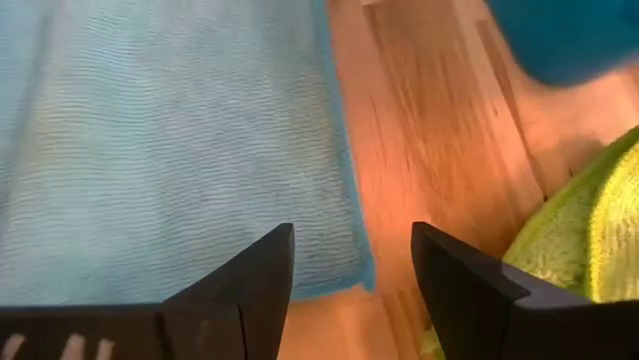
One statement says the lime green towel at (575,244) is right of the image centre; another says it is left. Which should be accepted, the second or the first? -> the first
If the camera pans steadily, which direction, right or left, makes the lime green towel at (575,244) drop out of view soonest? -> left
